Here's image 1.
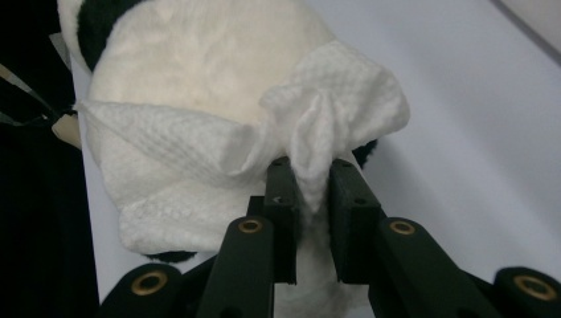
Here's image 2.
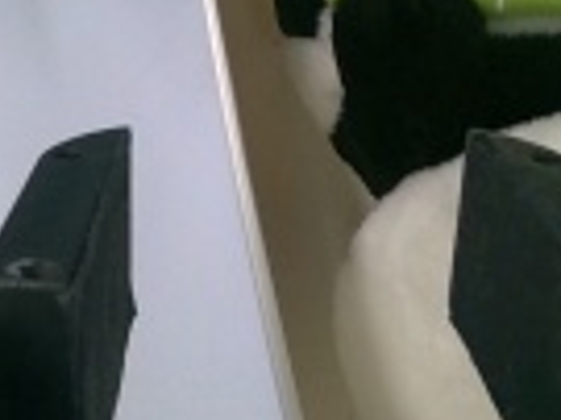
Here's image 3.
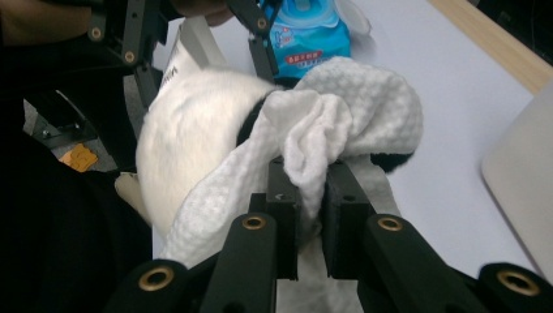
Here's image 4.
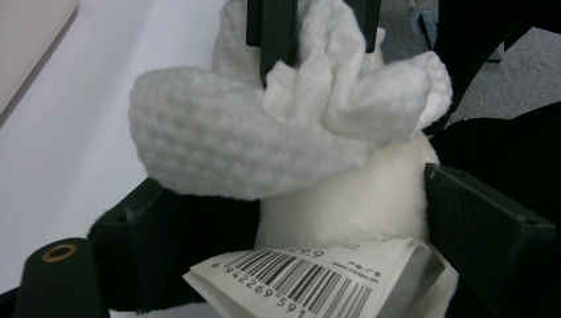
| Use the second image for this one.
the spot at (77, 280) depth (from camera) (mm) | 74 |
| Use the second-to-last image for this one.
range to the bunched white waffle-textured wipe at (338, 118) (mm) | 95 |
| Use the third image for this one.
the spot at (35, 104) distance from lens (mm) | 1182 |
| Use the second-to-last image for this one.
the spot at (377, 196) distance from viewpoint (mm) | 108 |
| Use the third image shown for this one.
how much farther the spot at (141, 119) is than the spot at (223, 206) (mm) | 1233 |
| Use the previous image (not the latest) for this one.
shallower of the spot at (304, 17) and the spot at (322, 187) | spot at (322, 187) |
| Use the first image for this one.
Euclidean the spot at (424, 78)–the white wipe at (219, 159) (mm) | 189 |
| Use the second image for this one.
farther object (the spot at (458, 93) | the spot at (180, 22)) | spot at (180, 22) |
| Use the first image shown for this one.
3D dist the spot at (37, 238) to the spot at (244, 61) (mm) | 278 |
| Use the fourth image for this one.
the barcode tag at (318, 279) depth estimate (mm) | 61 |
